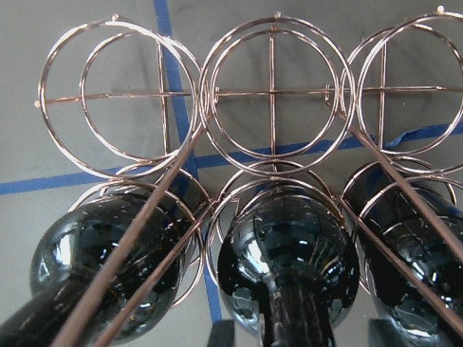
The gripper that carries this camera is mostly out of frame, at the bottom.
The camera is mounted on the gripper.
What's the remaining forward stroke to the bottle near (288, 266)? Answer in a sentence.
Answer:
Depth-wise, along the approach, the bottle near (288, 266) lies in front of the fingers by 46 millimeters.
